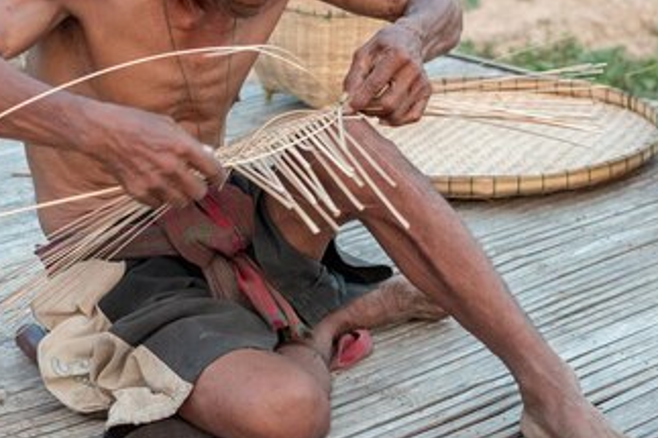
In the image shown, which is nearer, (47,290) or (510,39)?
(47,290)

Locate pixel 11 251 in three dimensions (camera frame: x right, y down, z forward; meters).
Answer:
(-0.62, 0.06, 3.33)

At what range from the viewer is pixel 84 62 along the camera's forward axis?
2.66m

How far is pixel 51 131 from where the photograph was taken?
7.62 feet

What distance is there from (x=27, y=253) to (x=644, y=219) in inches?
47.8

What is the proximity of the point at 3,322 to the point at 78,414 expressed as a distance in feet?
1.31

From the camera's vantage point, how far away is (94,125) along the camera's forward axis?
227 centimetres

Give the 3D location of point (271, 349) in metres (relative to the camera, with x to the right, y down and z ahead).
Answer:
(-0.09, 0.20, 2.61)

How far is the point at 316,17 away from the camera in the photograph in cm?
392

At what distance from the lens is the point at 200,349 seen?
253 centimetres

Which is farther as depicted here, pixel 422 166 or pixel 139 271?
pixel 422 166

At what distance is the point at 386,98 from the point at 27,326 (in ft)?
2.50

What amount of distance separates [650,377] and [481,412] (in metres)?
0.30

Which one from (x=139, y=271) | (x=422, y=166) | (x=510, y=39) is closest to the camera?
(x=139, y=271)

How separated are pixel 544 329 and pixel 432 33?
1.85 feet

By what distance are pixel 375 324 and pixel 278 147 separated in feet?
1.50

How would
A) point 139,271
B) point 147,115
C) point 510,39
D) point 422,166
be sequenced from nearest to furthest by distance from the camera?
point 147,115, point 139,271, point 422,166, point 510,39

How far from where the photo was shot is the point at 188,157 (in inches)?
89.1

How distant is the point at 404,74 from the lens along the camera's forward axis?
99.6 inches

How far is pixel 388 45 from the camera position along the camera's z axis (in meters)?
2.54

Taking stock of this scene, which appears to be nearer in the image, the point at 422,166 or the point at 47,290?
the point at 47,290

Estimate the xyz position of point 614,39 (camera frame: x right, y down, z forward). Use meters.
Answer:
(0.91, -0.57, 5.48)

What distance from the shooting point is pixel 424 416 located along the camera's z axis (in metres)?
2.63
